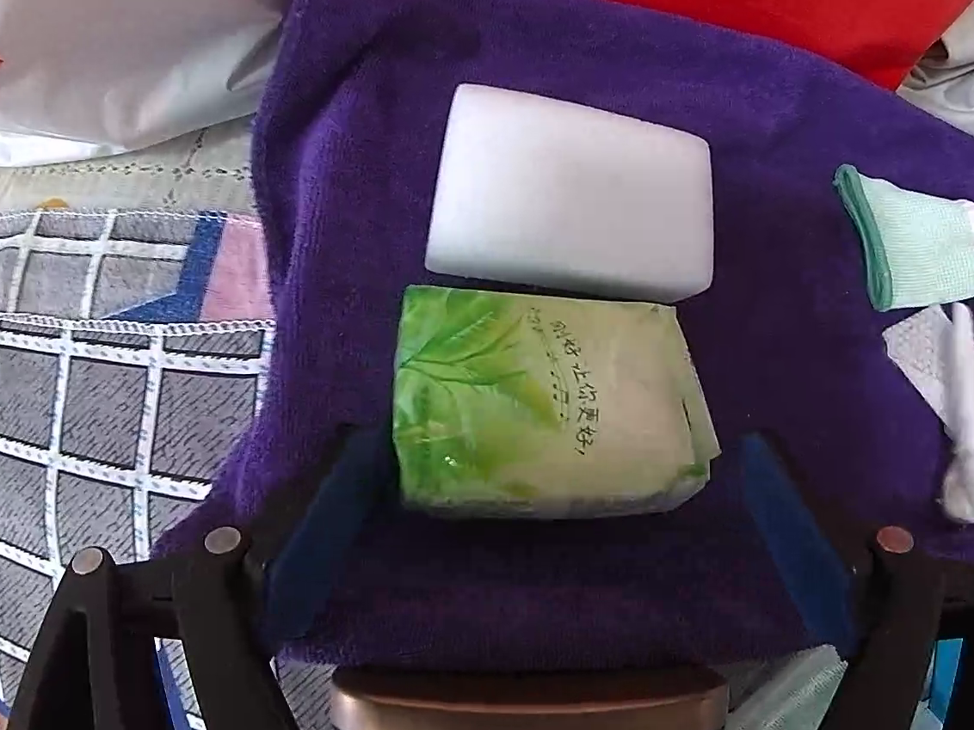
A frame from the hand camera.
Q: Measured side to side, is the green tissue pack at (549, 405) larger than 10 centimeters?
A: no
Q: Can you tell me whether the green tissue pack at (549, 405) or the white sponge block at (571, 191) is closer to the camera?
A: the green tissue pack
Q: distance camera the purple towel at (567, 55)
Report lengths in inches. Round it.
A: approximately 7 inches
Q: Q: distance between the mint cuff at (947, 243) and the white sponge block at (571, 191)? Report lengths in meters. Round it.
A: approximately 0.17 meters
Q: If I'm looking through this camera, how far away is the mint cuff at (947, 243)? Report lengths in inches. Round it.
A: approximately 7 inches
